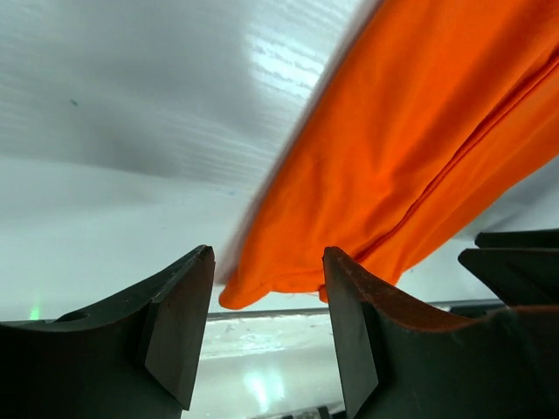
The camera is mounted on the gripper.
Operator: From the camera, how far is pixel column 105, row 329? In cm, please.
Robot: approx. 6.0 cm
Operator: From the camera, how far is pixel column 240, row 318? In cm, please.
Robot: approx. 30.5 cm
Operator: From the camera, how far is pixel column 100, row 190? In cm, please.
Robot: approx. 15.5 cm
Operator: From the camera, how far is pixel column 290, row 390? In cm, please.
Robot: approx. 62.0 cm
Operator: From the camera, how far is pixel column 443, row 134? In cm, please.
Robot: approx. 18.4 cm
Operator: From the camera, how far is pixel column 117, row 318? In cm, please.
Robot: approx. 7.1 cm
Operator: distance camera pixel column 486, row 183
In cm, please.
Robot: approx. 24.2 cm
